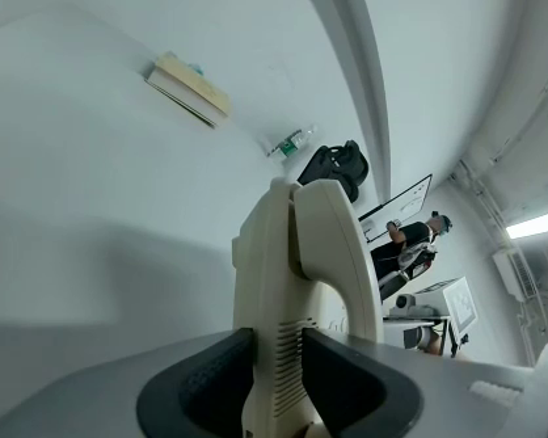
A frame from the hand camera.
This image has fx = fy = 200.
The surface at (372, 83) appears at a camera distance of 42.2 inches.
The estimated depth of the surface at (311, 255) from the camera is 4.4 inches.
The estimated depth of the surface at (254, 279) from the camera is 4.4 inches.
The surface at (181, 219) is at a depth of 10.0 inches.
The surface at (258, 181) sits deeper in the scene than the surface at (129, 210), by 15.4 inches.
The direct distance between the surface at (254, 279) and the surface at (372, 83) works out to 57.9 inches.
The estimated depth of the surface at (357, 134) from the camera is 60.3 inches.
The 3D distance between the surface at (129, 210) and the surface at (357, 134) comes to 68.2 inches.
